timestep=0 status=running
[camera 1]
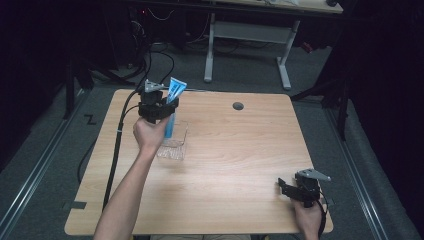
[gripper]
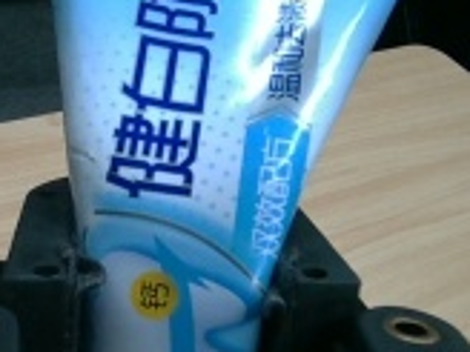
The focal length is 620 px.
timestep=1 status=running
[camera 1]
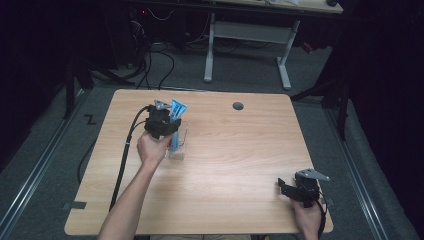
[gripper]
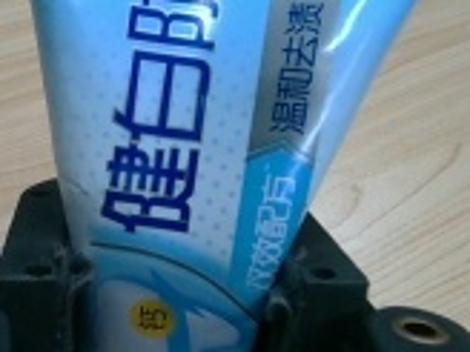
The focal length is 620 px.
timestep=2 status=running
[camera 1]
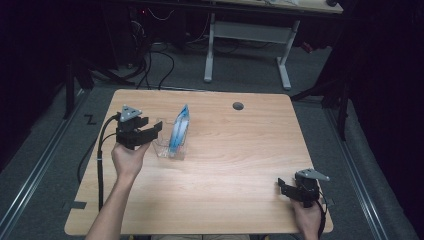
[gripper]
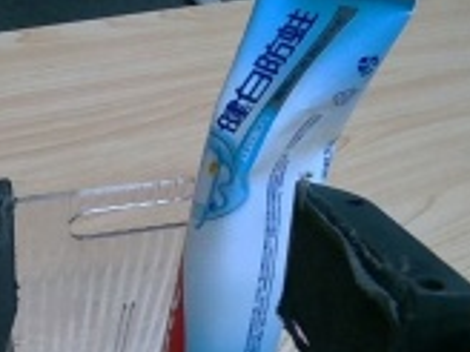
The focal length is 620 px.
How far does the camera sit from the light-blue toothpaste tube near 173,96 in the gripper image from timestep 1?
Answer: Its depth is about 0.078 m.
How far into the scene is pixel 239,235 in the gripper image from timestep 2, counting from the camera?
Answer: 0.189 m from the camera.
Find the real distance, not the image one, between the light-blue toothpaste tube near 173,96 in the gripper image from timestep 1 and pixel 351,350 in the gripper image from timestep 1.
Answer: 0.038 m
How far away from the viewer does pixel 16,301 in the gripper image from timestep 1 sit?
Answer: Somewhere near 0.073 m.
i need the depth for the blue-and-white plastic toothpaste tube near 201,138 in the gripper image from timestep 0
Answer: It's roughly 0.081 m from the lens.
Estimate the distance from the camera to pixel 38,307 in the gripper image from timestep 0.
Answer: It's roughly 0.074 m from the lens.
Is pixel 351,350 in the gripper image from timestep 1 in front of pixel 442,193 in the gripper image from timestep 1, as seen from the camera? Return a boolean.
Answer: True
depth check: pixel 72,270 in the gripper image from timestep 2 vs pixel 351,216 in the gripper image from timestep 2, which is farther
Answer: pixel 72,270 in the gripper image from timestep 2
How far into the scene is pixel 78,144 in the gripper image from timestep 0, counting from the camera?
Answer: Somewhere near 0.081 m.
